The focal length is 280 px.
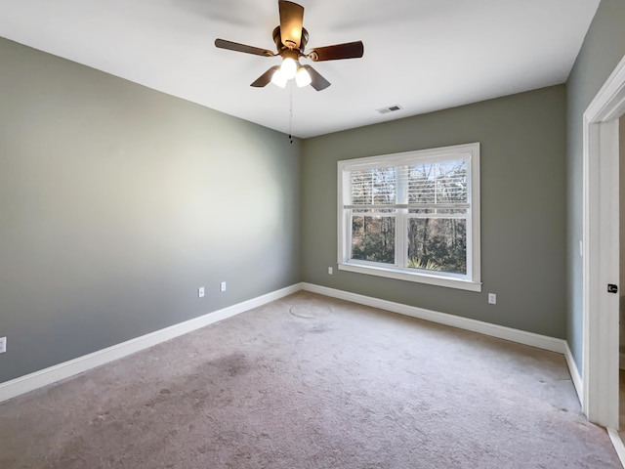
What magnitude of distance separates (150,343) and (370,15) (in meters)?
3.44

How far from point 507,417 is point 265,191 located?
11.8 feet

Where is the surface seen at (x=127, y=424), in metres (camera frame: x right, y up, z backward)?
(-1.21, -1.24, -1.83)

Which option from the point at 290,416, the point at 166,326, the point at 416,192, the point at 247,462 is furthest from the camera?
the point at 416,192

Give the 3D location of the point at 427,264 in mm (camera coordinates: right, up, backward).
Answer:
(1520, -395, -3715)

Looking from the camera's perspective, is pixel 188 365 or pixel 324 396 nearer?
pixel 324 396

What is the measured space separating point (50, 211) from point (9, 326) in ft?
2.97

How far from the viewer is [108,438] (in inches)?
67.9

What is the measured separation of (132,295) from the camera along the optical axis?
278cm

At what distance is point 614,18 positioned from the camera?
146cm

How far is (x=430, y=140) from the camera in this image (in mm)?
3512

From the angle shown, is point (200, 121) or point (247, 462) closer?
point (247, 462)

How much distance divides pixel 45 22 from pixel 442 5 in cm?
261

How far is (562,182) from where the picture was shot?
2.71m

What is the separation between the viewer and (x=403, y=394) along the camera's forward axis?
2.14 meters

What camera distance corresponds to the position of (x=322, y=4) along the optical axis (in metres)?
1.71

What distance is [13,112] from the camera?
2.09m

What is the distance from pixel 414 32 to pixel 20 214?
321 centimetres

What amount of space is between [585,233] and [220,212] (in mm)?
3467

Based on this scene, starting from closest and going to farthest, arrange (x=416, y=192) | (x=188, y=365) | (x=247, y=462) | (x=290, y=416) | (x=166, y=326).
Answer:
(x=247, y=462) < (x=290, y=416) < (x=188, y=365) < (x=166, y=326) < (x=416, y=192)

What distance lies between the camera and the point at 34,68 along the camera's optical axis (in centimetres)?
217

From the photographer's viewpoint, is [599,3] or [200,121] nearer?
[599,3]

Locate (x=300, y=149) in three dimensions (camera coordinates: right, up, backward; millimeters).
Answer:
(-210, 1473, -4832)
